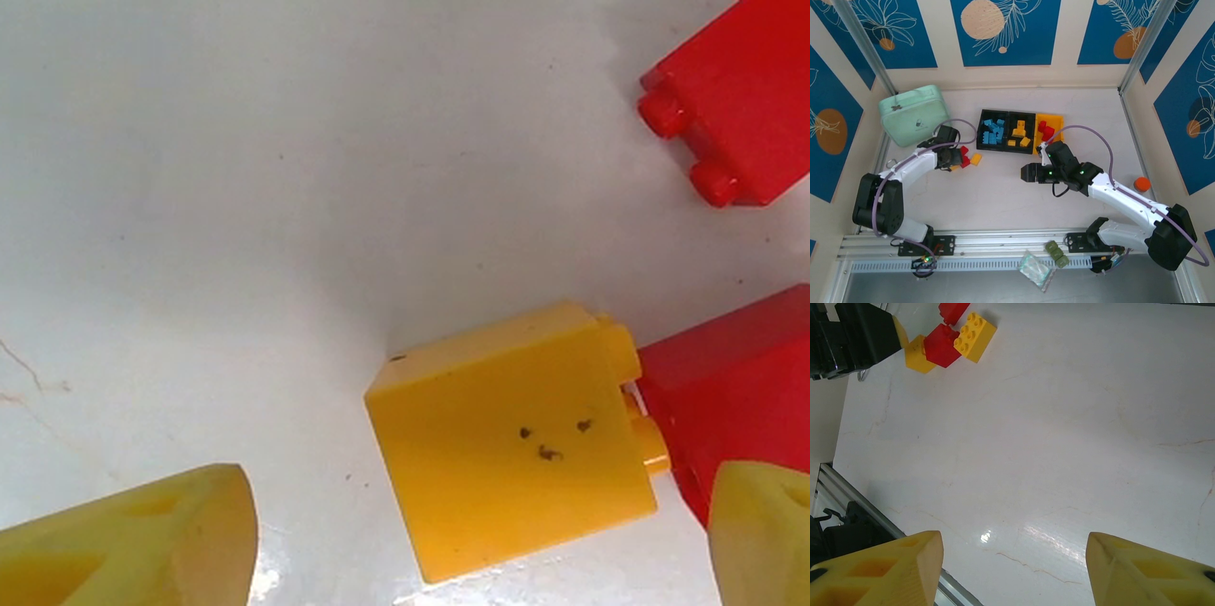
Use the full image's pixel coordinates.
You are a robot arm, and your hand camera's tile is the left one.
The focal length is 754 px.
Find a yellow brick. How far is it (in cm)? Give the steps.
Pixel: (515, 439)
Edge pixels: (391, 477), (628, 401)
Span in the image = √((628 − 391)² + (477 − 401)²) = 249 px
Physical span ≈ 3.8 cm
Depth = focal length × physical span / span in the image = 754 × 3.8 / 249 = 11.5 cm
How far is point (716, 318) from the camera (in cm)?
14.4
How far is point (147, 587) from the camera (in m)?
0.07
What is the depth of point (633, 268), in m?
0.15
